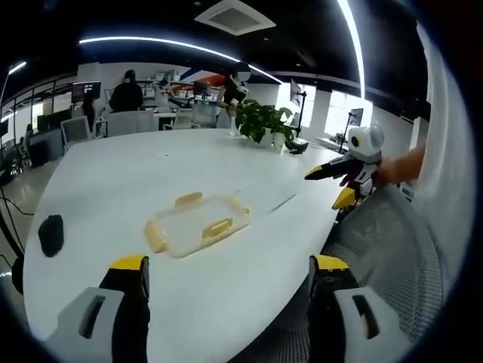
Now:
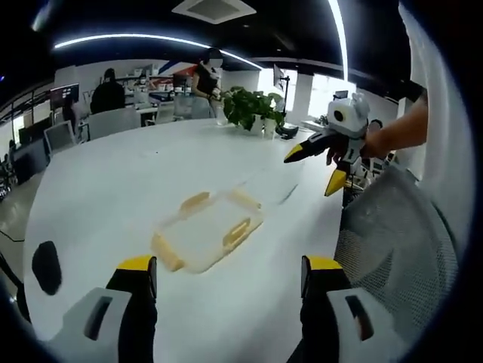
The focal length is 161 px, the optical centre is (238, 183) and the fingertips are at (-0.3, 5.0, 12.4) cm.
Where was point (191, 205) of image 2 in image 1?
[185, 201]
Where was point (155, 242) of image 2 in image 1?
[148, 227]
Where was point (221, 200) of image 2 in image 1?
[215, 202]
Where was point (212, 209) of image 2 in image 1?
[203, 208]
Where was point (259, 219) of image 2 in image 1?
[244, 222]
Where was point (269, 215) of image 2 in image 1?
[254, 220]
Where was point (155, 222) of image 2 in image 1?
[152, 212]
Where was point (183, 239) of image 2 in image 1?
[171, 229]
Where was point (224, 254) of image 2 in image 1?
[204, 246]
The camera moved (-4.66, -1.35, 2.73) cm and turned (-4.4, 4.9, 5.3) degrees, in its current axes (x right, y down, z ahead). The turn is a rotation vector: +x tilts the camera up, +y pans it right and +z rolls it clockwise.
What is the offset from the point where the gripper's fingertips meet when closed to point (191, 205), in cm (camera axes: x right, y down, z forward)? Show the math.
In image 1: (185, 201)
Lens distortion: small
Corrected for the turn = (185, 201) rotated by (4.4, -4.9, -5.3) degrees = (171, 195)
Parallax in x = 171 - 191 = -20 px
Pixels from centre = 171 - 238 = -67 px
Depth = (focal length * move right - pixels from centre * move ahead) / parallax = (161 * (-4.66) - (-67) * 2.73) / (-20) = (-750.26 - (-182.91)) / (-20) = -567.35 / (-20) = 28.4 cm
Right of the camera ~ -8.6 cm
Down from the camera ~ 4.1 cm
From the fingertips = (right, down, depth) - fingertips = (-8.6, 4.1, 28.4) - (-0.3, 5.0, 12.4) = (-8.3, -0.9, 16.0) cm
Between the fingers? no
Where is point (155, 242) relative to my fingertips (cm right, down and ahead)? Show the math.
In image 1: (148, 227)
Lens distortion: too large to triangulate
Estimated depth ~ 21.0 cm
Right of the camera ~ -12.6 cm
Down from the camera ~ 9.0 cm
From the fingertips = (right, down, depth) - fingertips = (-12.6, 9.0, 21.0) - (-0.3, 5.0, 12.4) = (-12.3, 4.0, 8.6) cm
Between the fingers? no
